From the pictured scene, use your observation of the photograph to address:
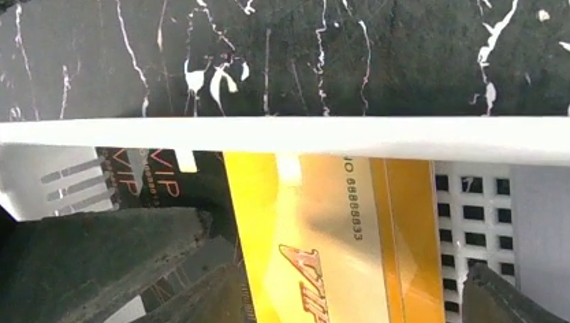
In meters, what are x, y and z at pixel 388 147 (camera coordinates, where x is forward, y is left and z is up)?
(0.115, -0.021, 0.003)

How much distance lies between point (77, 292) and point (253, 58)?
9.1 centimetres

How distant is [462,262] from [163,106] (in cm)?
12.6

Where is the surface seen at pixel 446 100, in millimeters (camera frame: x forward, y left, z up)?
(148, -41, 15)

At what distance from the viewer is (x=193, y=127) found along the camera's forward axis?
0.504 feet

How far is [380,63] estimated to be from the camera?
0.157 meters

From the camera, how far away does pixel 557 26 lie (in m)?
0.124

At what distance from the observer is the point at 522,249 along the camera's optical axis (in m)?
0.131

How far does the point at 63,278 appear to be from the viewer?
0.198 metres

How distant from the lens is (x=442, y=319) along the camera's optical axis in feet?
0.497

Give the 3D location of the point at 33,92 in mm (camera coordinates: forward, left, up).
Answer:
(281, 110, 30)

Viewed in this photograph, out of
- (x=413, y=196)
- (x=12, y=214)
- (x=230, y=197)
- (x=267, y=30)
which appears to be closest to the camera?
(x=413, y=196)

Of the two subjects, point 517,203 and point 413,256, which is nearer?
point 517,203

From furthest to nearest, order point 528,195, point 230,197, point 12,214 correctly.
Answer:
point 12,214
point 230,197
point 528,195

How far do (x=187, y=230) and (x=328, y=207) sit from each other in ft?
0.183

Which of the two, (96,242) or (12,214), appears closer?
(96,242)

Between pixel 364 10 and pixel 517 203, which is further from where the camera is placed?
pixel 364 10

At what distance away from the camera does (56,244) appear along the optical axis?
21.0 cm

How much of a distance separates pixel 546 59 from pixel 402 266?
0.063m

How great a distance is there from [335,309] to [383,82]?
2.64 inches

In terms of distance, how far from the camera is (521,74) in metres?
0.133

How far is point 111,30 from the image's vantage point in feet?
0.751
